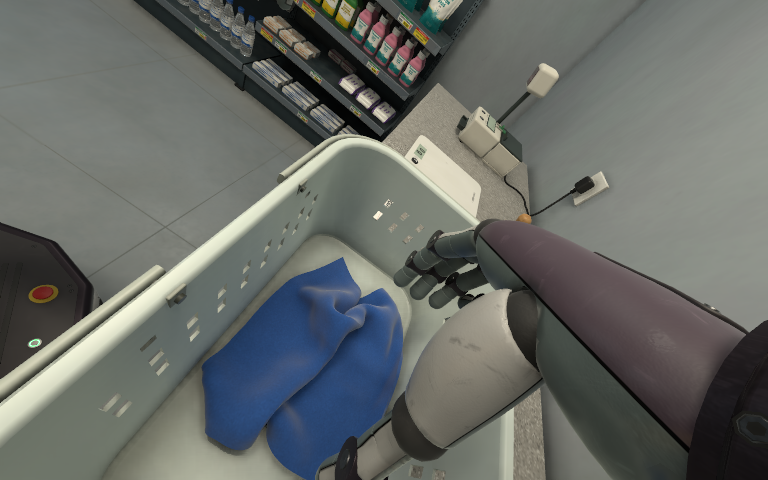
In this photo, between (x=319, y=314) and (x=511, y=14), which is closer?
(x=319, y=314)

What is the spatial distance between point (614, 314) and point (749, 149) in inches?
28.97

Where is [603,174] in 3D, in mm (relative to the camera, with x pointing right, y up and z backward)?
(592, 177, -740)

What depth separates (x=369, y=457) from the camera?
0.104 metres

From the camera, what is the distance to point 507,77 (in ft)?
5.337

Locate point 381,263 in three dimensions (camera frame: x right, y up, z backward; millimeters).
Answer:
(-4, -35, -414)

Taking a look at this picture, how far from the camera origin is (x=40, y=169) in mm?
1010

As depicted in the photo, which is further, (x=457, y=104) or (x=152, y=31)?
(x=152, y=31)

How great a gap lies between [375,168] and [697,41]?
111.1 centimetres

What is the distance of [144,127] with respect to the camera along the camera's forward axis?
130.3 centimetres

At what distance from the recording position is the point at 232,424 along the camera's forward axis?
0.738ft

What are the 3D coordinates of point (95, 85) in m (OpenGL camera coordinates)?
(-1.346, 0.721, -1.279)

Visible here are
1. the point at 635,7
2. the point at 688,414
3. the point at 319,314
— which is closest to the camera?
the point at 688,414

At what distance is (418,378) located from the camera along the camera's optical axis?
0.090 m

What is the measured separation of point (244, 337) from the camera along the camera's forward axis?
0.276 m

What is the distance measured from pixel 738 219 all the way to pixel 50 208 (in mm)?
1809

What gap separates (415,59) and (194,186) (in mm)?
1253

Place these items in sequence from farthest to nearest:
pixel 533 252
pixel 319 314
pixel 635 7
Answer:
pixel 635 7, pixel 319 314, pixel 533 252

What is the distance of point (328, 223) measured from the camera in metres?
0.381

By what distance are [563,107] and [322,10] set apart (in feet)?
4.202

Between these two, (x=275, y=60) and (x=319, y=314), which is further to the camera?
(x=275, y=60)

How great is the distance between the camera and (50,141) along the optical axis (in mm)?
1071

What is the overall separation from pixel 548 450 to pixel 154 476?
1.673 ft
